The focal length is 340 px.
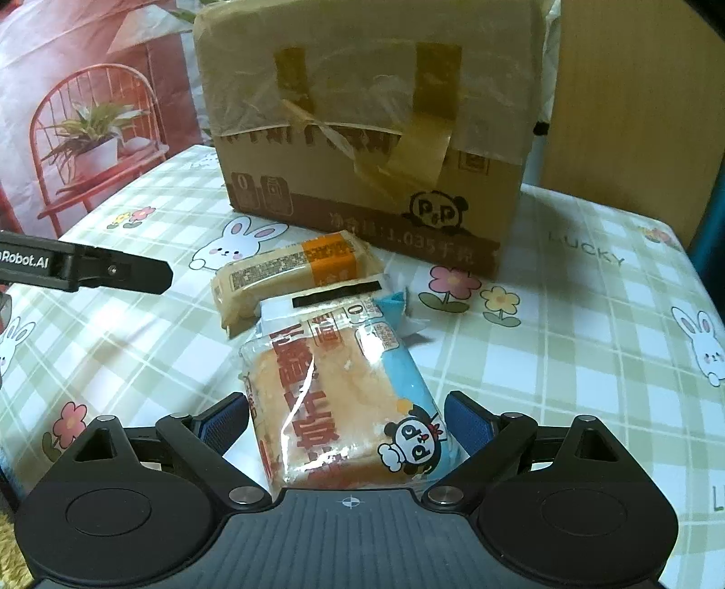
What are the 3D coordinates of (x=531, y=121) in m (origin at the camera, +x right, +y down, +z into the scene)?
(0.116, -0.128, 0.172)

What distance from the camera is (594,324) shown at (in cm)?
23.0

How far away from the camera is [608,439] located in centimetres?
6.6

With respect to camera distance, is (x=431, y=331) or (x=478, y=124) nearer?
(x=478, y=124)

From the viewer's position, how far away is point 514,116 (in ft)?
0.56

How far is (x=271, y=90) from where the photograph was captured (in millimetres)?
235

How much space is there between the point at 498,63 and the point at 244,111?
0.22 metres

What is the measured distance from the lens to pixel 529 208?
360 mm

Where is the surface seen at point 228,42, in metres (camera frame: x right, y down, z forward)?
(-0.108, -0.240, 0.210)

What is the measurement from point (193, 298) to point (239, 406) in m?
0.20

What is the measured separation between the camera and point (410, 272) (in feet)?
0.93

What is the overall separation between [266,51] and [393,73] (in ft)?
0.37

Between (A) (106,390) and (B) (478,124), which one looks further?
(A) (106,390)

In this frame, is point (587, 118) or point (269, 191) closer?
point (269, 191)

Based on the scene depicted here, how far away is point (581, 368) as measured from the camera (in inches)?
8.02

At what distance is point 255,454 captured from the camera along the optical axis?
0.596ft

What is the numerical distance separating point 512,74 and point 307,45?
0.15 m

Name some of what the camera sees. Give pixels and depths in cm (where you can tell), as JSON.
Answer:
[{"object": "wooden panel", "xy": [635, 113]}, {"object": "white cracker pack", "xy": [335, 295], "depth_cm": 23.5}, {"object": "printed sheet", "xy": [91, 113]}, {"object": "taped cardboard box", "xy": [367, 135], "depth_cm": 23.0}]
